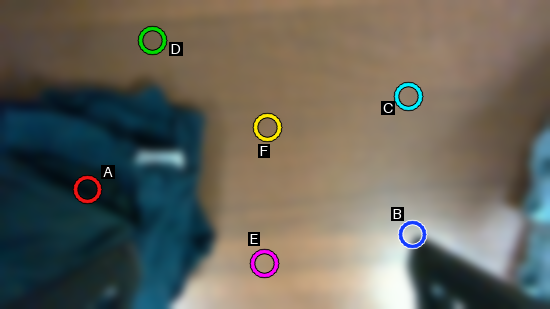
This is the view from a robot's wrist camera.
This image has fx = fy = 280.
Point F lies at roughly 34.2 cm from the camera.
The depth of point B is 34.9 cm.
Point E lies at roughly 35.4 cm from the camera.
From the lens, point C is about 33.6 cm away.
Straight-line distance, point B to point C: 17.2 cm.
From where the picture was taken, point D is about 33.6 cm away.
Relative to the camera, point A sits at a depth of 30.4 cm.
